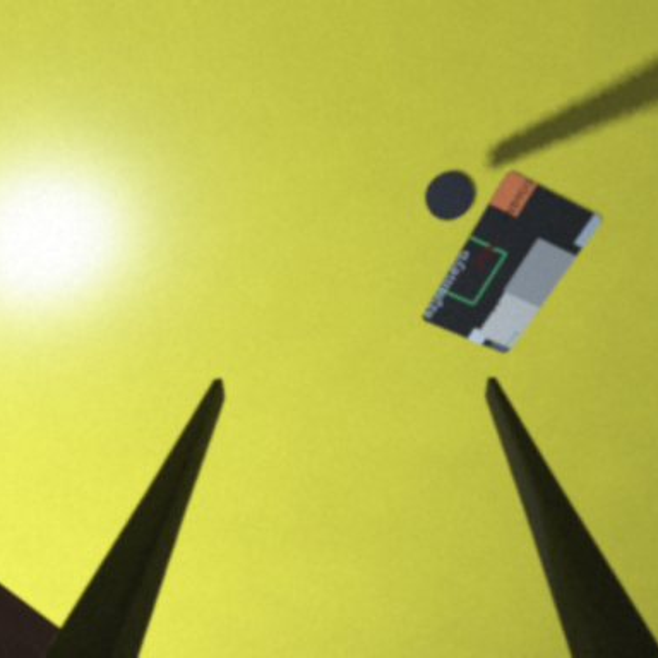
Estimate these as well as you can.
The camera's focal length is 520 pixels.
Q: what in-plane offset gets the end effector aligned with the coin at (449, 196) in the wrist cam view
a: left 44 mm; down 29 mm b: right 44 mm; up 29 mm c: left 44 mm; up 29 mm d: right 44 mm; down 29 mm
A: b
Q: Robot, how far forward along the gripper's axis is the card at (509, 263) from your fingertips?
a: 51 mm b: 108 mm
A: b
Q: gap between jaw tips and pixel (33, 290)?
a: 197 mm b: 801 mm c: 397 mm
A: a
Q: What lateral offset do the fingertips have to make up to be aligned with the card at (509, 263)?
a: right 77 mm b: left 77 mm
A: a
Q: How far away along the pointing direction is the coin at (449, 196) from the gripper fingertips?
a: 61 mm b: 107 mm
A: b
